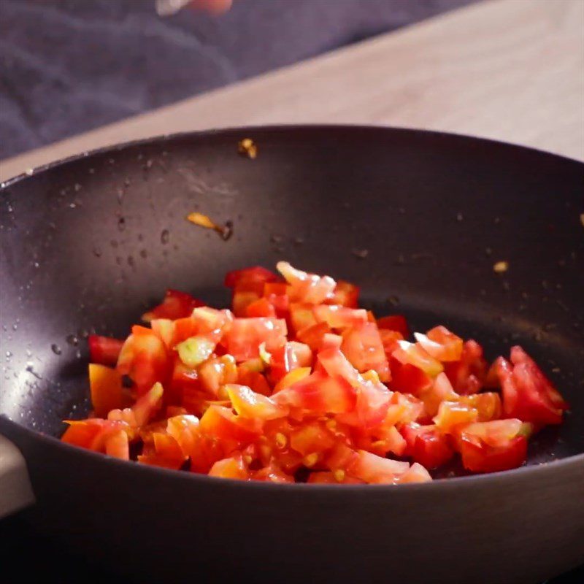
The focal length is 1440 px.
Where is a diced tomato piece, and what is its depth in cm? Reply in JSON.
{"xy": [319, 395], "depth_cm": 43.2}
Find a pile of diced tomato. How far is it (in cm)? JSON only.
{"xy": [306, 389], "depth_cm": 43.4}
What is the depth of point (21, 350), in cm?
48.5
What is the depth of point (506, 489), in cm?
35.0
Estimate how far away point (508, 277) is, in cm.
52.7
